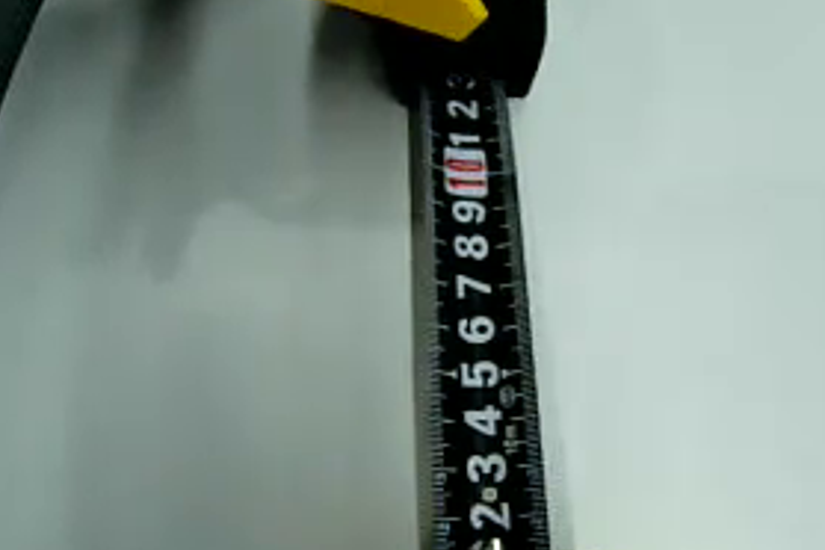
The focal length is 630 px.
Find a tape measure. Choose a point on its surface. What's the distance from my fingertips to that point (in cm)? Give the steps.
Where the fingertips would meet: pixel (515, 540), depth ≈ 12.5 cm
Tape measure: pixel (486, 515), depth ≈ 11.0 cm
Ahead = object depth - fingertip depth = 11.0 - 12.5 = -1.5 cm
Right of the fingertips ≈ -0.6 cm
Down from the fingertips ≈ -1.3 cm
Straight-line distance = √(ahead² + right² + down²) = √((-1.5)² + (-0.6)² + (-1.3)²) = 2.1 cm
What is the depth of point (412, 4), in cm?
12.3
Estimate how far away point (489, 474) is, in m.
0.113
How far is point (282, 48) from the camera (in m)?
0.183
